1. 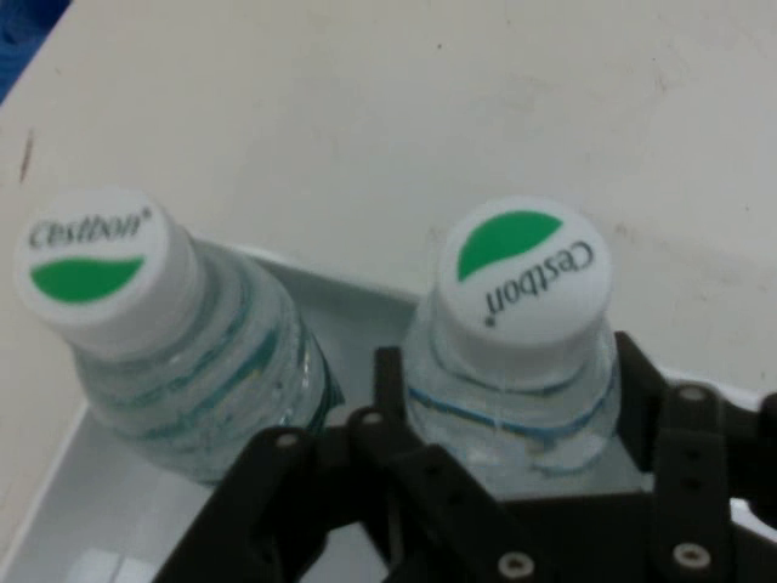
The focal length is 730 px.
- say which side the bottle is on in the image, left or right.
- Left.
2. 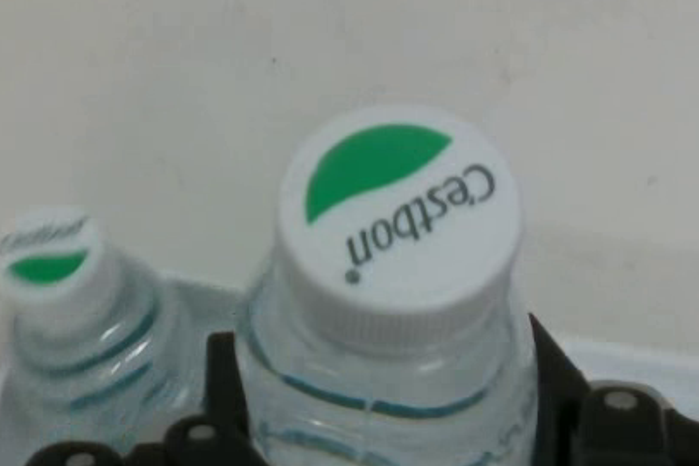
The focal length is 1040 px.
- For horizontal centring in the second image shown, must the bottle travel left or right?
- Right.
